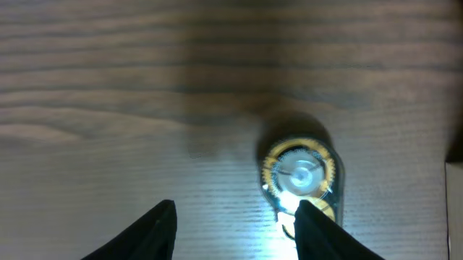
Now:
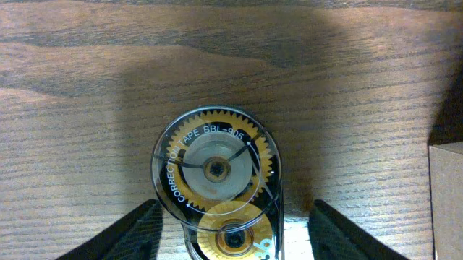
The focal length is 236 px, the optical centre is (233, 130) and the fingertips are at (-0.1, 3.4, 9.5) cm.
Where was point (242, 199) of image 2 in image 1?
[315, 196]
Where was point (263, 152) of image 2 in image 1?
[329, 168]
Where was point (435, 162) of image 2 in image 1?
[450, 176]
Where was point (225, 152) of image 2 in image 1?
[307, 165]
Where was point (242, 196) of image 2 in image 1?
[315, 194]
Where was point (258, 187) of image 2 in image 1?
[326, 189]
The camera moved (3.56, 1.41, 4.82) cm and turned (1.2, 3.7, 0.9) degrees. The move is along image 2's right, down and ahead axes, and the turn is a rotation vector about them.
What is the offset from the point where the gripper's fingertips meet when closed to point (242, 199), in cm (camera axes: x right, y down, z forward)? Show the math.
Same point in image 1: (315, 196)
Lens distortion: small
With the camera's turn undone = (315, 196) rotated by (-1.2, -3.7, -0.9) degrees = (300, 199)
Parallax in x = 300 - 242 = 58 px
Pixels from centre = 300 - 233 = 67 px
Depth = (focal length * move right - pixels from centre * move ahead) / parallax = (236 * 3.56 - 67 * 4.82) / 58 = (840.16 - 322.94) / 58 = 517.22 / 58 = 8.9 cm
Right of the camera = (x - centre x) * depth / focal length = (242 - 233) * 8.9 / 236 = 0.3 cm
Down from the camera = (y - centre y) * depth / focal length = (199 - 130) * 8.9 / 236 = 2.6 cm
Offset = (right, down, depth) - fingertips = (0.3, 2.6, 8.9) - (-0.1, 3.4, 9.5) = (0.4, -0.8, -0.6) cm
Would the fingertips close on that exact spot? yes
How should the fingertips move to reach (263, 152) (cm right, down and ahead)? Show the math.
Same point in image 1: (329, 168)
Lens distortion: small
With the camera's turn undone = (329, 168) rotated by (-1.2, -3.7, -0.9) degrees = (313, 171)
Parallax in x = 313 - 263 = 50 px
Pixels from centre = 313 - 233 = 80 px
Depth = (focal length * move right - pixels from centre * move ahead) / parallax = (236 * 3.56 - 80 * 4.82) / 50 = (840.16 - 385.6) / 50 = 454.56 / 50 = 9.1 cm
Right of the camera = (x - centre x) * depth / focal length = (263 - 233) * 9.1 / 236 = 1.2 cm
Down from the camera = (y - centre y) * depth / focal length = (152 - 130) * 9.1 / 236 = 0.8 cm
Offset = (right, down, depth) - fingertips = (1.2, 0.8, 9.1) - (-0.1, 3.4, 9.5) = (1.3, -2.6, -0.4) cm
Would the fingertips close on that exact spot? no
